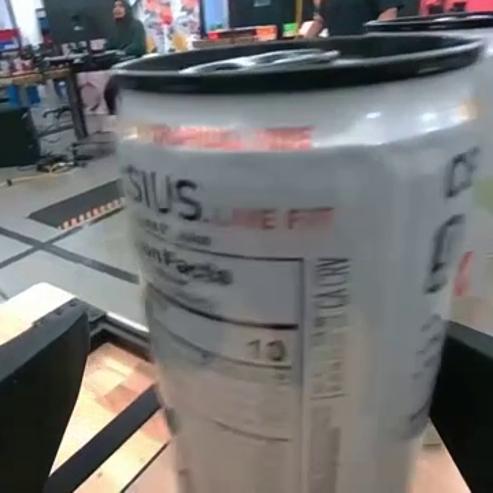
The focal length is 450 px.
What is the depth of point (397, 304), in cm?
5.8
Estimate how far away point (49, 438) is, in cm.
8.6
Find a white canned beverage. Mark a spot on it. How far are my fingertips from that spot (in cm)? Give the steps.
Where the fingertips would meet: pixel (249, 325), depth ≈ 10.9 cm
White canned beverage: pixel (297, 149), depth ≈ 4.9 cm
Ahead = object depth - fingertip depth = 4.9 - 10.9 = -6.0 cm
Right of the fingertips ≈ -0.1 cm
Down from the fingertips ≈ -2.9 cm
Total distance = √(ahead² + right² + down²) = √((-6.0)² + (-0.1)² + (-2.9)²) = 6.7 cm
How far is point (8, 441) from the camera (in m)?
0.072
